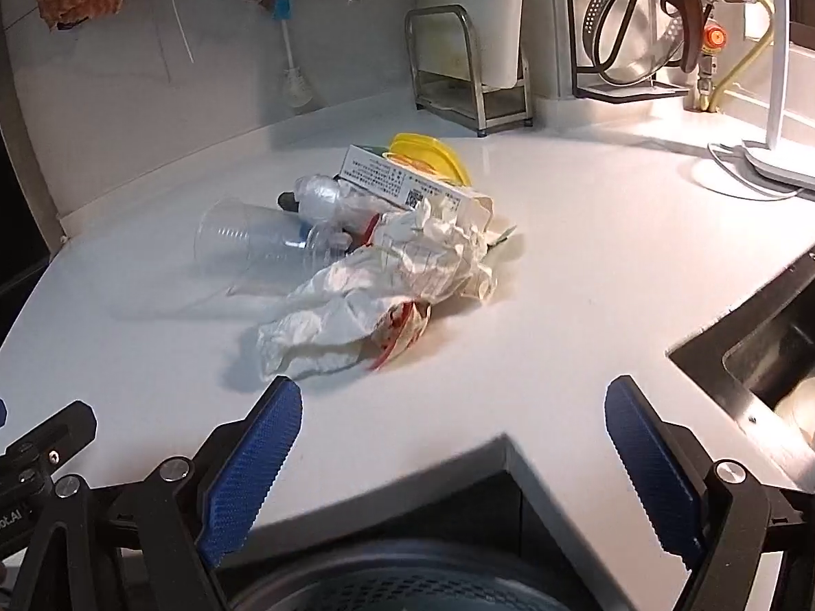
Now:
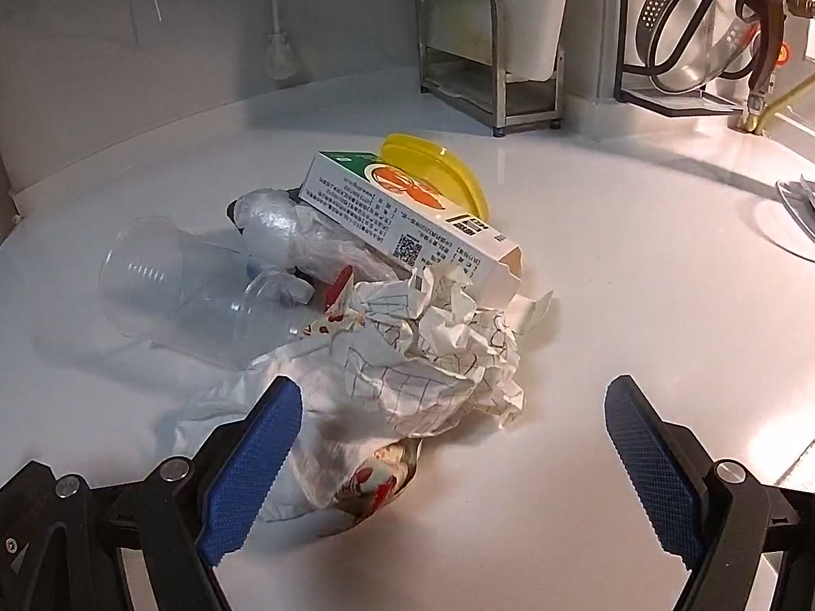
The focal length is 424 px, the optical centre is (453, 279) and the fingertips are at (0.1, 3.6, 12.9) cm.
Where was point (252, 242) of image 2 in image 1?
[307, 209]
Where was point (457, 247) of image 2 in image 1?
[445, 192]
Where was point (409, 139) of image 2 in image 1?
[411, 135]
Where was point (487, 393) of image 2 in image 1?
[468, 268]
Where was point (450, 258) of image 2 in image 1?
[441, 197]
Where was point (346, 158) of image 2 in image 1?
[368, 148]
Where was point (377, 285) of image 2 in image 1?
[396, 215]
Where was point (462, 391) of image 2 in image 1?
[452, 263]
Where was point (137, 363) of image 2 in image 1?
[216, 307]
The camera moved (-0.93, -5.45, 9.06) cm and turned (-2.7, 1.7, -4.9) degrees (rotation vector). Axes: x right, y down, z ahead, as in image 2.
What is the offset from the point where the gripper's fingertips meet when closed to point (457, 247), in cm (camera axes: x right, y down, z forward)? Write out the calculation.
Same point in image 1: (445, 192)
Lens distortion: small
Without the rotation = (445, 192) rotated by (2.7, -1.7, 4.9) degrees = (441, 170)
Parallax in y = 170 - 247 = -77 px
Pixels from centre = 170 - 279 = -109 px
Depth = (focal length · move down - pixels from centre · move ahead) / parallax = (424 · (-5.45) - (-109) · 9.06) / (-77) = (-2310.8 - (-987.54)) / (-77) = -1323.26 / (-77) = 17.2 cm
Right of the camera = (x - centre x) · depth / focal length = (457 - 453) · 17.2 / 424 = 0.2 cm
Down from the camera = (y - centre y) · depth / focal length = (247 - 279) · 17.2 / 424 = -1.3 cm
From the fingertips = (right, down, depth) - fingertips = (0.2, -1.3, 17.2) - (0.1, 3.6, 12.9) = (0.1, -4.9, 4.3) cm
If I closed now, would that point be between the fingertips? no
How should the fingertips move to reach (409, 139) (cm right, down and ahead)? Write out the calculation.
Same point in image 1: (411, 135)
Lens distortion: too large to triangulate
Depth by eye ≈ 22.5 cm
Right of the camera ≈ -2.5 cm
Down from the camera ≈ -7.8 cm
From the fingertips = (right, down, depth) - fingertips = (-2.5, -7.8, 22.5) - (0.1, 3.6, 12.9) = (-2.6, -11.4, 9.6) cm
If I closed now, would that point be between the fingertips? no
